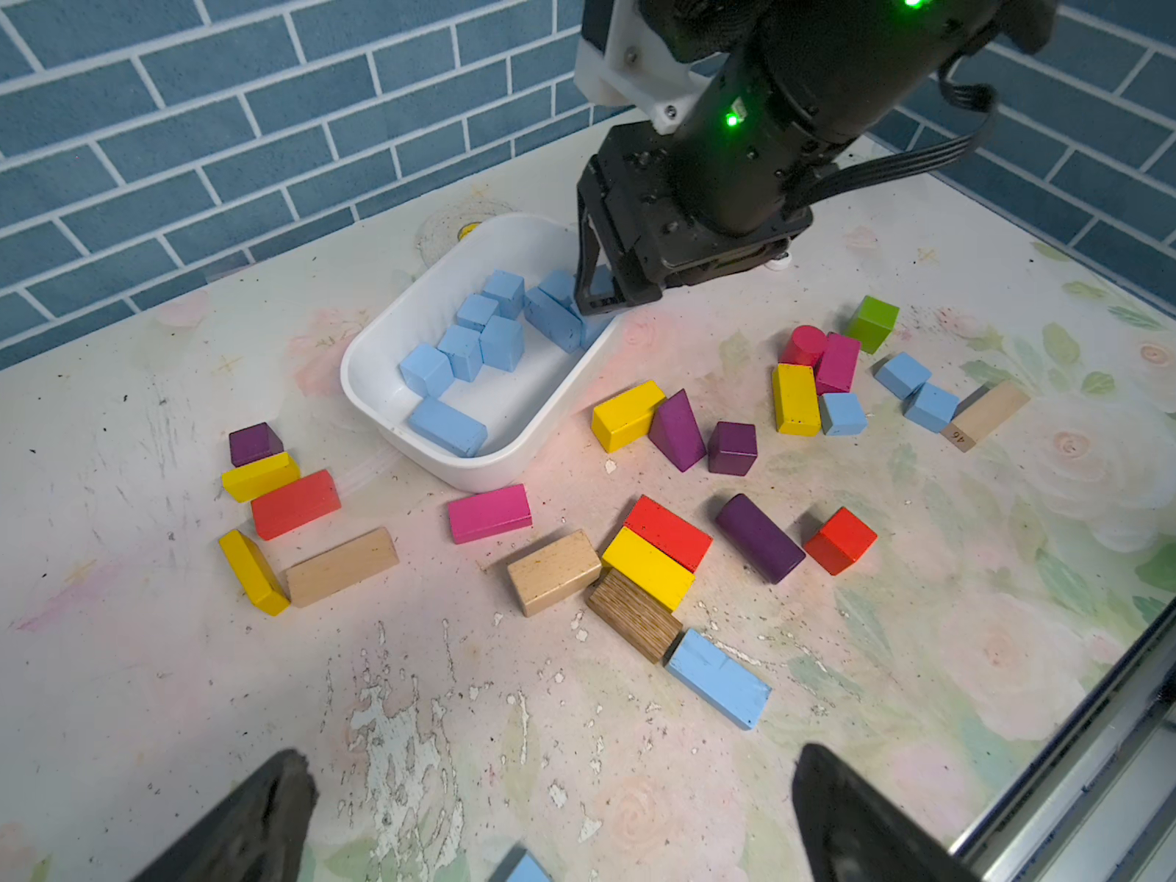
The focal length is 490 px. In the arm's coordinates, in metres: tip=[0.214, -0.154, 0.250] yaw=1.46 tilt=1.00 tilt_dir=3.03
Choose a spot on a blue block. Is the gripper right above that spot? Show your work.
Blue block: pixel (733, 690)
Spot straight below the gripper: (548, 773)
Offset right in the picture ≈ 0.116 m
Offset up in the picture ≈ 0.041 m
Picture right, in the arm's axes = (cos(yaw), sin(yaw)) = (cos(1.46), sin(1.46)) = (0.111, 0.994)
Picture up, in the arm's axes = (-sin(yaw), cos(yaw)) = (-0.994, 0.111)
Move = offset right · picture right + offset up · picture up = 0.116 · (0.111, 0.994) + 0.041 · (-0.994, 0.111) = (-0.028, 0.120) m
Goal = tip + move = (0.214, -0.154) + (-0.028, 0.120) = (0.186, -0.034) m
Distance to move = √((-0.028)² + 0.120²) = 0.123 m
Lined up (within 0.02 m)? 0.123 ≥ 0.02, so no
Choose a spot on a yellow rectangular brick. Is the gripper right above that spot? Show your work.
Yellow rectangular brick: pixel (263, 475)
Spot straight below the gripper: (548, 773)
Offset right in the picture ≈ -0.217 m
Offset up in the picture ≈ 0.186 m
Picture right, in the arm's axes = (cos(yaw), sin(yaw)) = (cos(1.46), sin(1.46)) = (0.111, 0.994)
Picture up, in the arm's axes = (-sin(yaw), cos(yaw)) = (-0.994, 0.111)
Move = offset right · picture right + offset up · picture up = -0.217 · (0.111, 0.994) + 0.186 · (-0.994, 0.111) = (-0.209, -0.195) m
Goal = tip + move = (0.214, -0.154) + (-0.209, -0.195) = (0.005, -0.349) m
Distance to move = √((-0.209)² + (-0.195)²) = 0.286 m
Lined up (within 0.02 m)? 0.286 ≥ 0.02, so no
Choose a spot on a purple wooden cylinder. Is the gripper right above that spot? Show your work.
Purple wooden cylinder: pixel (772, 553)
Spot straight below the gripper: (548, 773)
Offset right in the picture ≈ 0.154 m
Offset up in the picture ≈ 0.120 m
Picture right, in the arm's axes = (cos(yaw), sin(yaw)) = (cos(1.46), sin(1.46)) = (0.111, 0.994)
Picture up, in the arm's axes = (-sin(yaw), cos(yaw)) = (-0.994, 0.111)
Move = offset right · picture right + offset up · picture up = 0.154 · (0.111, 0.994) + 0.120 · (-0.994, 0.111) = (-0.102, 0.166) m
Goal = tip + move = (0.214, -0.154) + (-0.102, 0.166) = (0.112, 0.012) m
Distance to move = √((-0.102)² + 0.166²) = 0.195 m
Lined up (within 0.02 m)? 0.195 ≥ 0.02, so no
